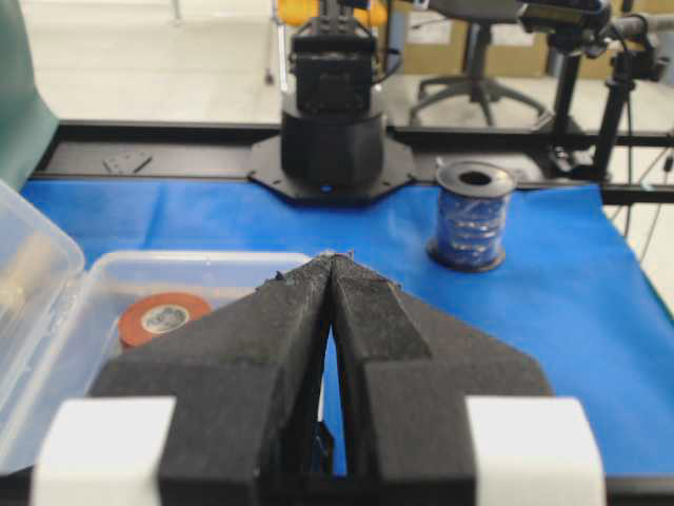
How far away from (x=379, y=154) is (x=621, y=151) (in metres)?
0.370

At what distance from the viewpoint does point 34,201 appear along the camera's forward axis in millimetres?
706

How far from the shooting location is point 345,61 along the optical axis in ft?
2.183

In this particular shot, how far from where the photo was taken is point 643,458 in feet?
1.481

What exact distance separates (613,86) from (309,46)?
0.374m

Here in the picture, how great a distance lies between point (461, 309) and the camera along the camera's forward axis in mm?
573

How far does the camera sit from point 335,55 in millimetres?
670

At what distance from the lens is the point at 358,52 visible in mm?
675

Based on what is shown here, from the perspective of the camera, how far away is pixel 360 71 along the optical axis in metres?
0.676

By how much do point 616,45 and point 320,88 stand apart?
0.396m

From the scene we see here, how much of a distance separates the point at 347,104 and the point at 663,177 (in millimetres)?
432

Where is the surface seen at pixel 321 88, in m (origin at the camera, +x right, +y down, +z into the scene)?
(-0.003, -0.164, 0.684)

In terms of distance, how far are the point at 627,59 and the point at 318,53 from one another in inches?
14.24

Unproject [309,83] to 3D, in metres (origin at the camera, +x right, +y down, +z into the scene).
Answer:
(-0.016, -0.168, 0.684)

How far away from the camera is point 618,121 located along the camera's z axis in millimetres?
801

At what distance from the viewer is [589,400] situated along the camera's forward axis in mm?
492

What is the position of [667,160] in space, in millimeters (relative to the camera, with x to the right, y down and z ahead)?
(438, -112, 853)
